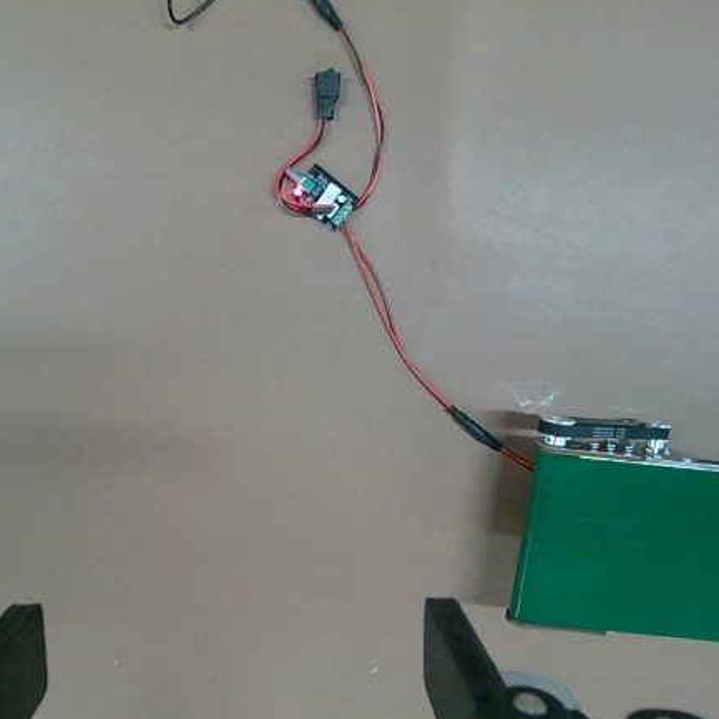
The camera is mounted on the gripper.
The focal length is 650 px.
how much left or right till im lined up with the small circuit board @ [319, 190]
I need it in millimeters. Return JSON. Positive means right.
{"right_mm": 44}
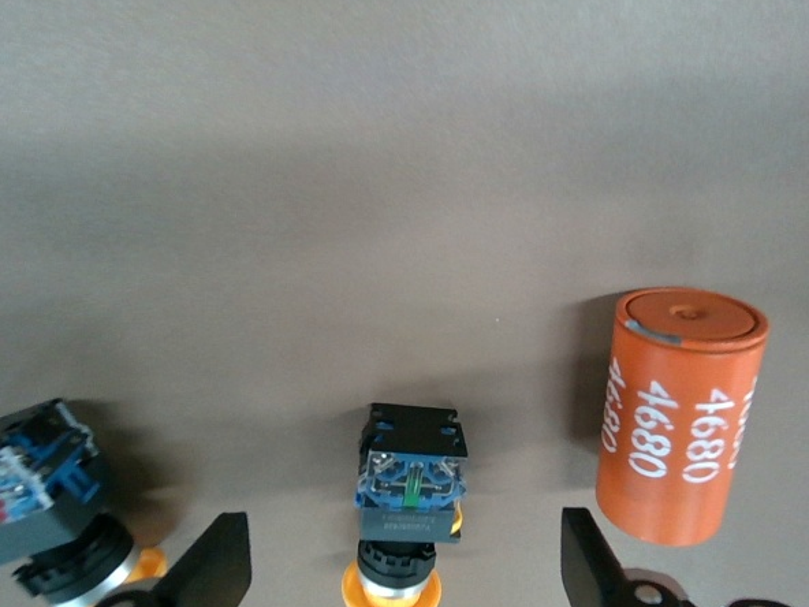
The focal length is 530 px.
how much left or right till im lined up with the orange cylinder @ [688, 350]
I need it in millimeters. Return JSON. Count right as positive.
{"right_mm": 82}
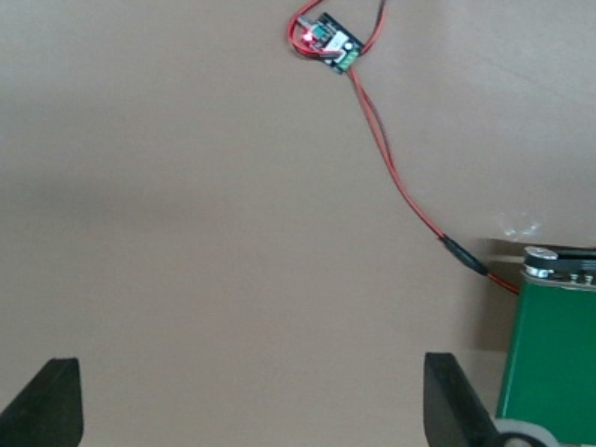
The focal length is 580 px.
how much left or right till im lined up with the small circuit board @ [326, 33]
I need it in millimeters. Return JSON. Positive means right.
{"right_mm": 40}
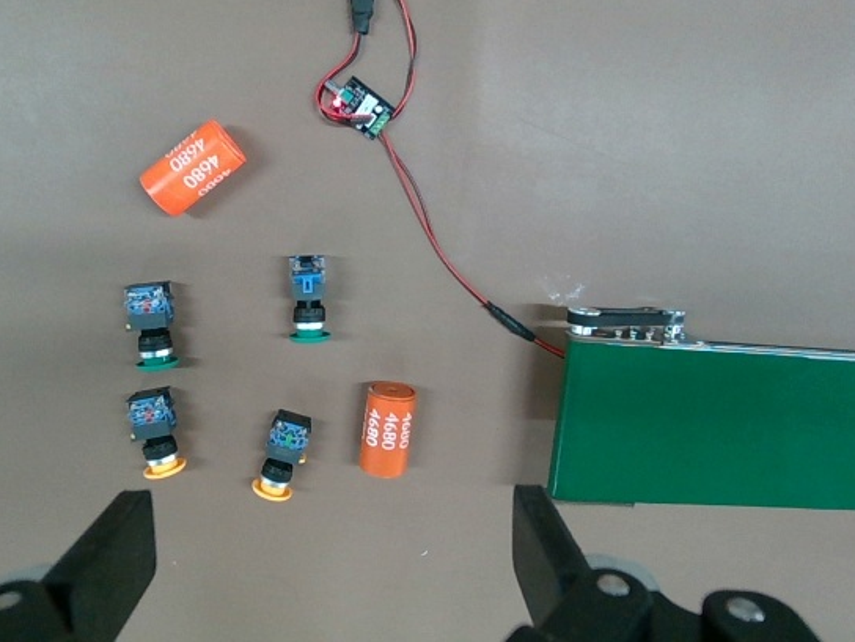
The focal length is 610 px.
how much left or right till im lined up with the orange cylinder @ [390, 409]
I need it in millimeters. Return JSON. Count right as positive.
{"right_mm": 23}
